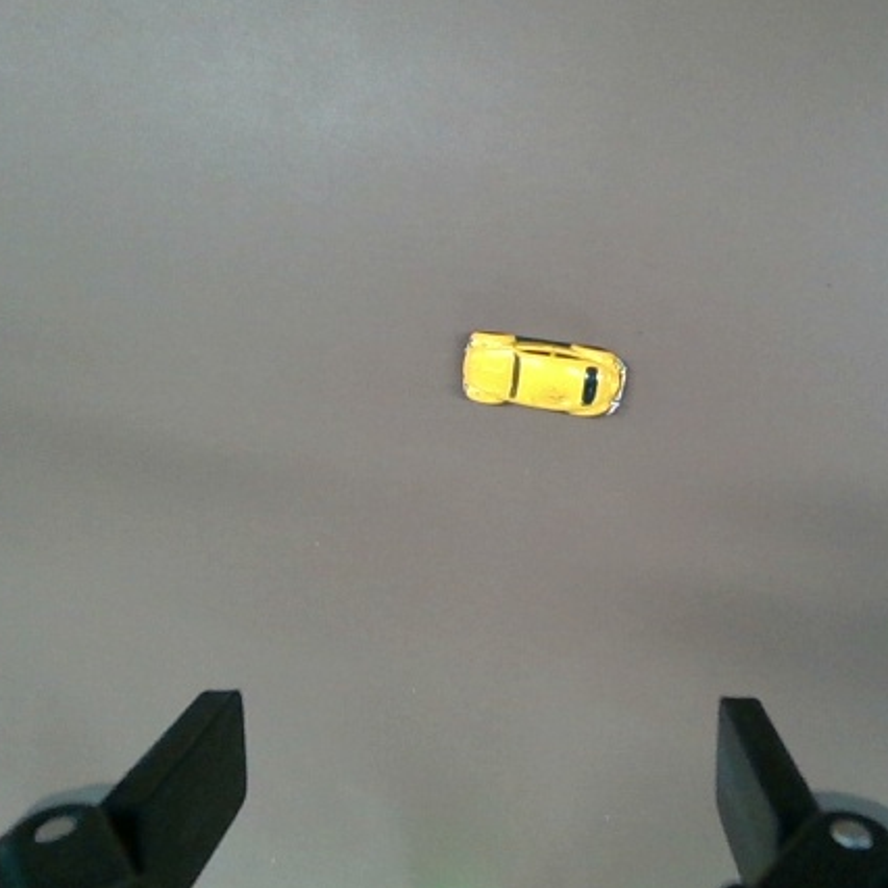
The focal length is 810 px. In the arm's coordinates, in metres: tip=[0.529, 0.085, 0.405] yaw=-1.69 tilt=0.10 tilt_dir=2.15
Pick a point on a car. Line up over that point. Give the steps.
Car: pixel (547, 374)
Where the gripper would land: (563, 407)
Gap right in the picture ≈ -0.010 m
Gap up in the picture ≈ 0.023 m
Picture right, in the arm's axes = (cos(yaw), sin(yaw)) = (cos(-1.69), sin(-1.69)) = (-0.119, -0.993)
Picture up, in the arm's axes = (-sin(yaw), cos(yaw)) = (0.993, -0.119)
Move = gap right * picture right + gap up * picture up = -0.010 * (-0.119, -0.993) + 0.023 * (0.993, -0.119) = (0.024, 0.007) m
New position = tip + move = (0.529, 0.085) + (0.024, 0.007) = (0.553, 0.092) m
Distance to move = sqrt(0.024^2 + 0.007^2) = 0.025 m
Lined up to begin with (within 0.02 m)? 0.025 >= 0.02, so no
